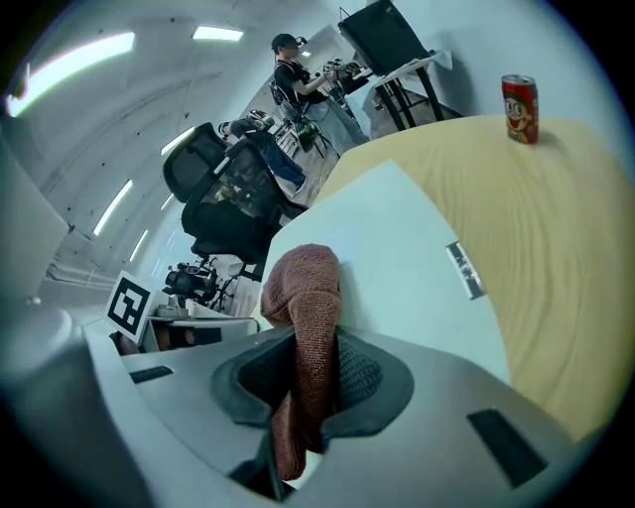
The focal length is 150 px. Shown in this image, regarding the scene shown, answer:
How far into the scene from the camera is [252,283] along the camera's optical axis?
2156mm

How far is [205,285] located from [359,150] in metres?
2.863

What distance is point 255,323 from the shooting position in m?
0.177

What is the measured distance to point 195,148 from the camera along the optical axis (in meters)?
0.377

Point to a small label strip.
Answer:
(464, 269)

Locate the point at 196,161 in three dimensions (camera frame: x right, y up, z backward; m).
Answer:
(-0.434, 0.326, -0.413)

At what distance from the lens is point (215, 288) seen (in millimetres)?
2379

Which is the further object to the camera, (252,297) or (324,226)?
(252,297)

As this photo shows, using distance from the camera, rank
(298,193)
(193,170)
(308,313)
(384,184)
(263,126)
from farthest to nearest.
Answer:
(298,193), (263,126), (193,170), (384,184), (308,313)

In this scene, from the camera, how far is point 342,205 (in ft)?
0.588

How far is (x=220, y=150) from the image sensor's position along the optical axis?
18.16 inches

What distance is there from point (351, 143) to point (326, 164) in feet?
3.404

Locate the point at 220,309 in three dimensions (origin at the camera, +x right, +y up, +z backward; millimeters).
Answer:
(-1824, -1123, -2489)

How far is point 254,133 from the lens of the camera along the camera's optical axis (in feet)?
5.931

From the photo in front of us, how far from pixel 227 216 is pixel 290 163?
2291 millimetres

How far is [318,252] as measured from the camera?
117 millimetres

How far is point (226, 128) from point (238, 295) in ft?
8.857

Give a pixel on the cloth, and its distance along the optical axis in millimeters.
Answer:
[304, 288], 102 millimeters

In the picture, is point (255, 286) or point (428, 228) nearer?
point (428, 228)
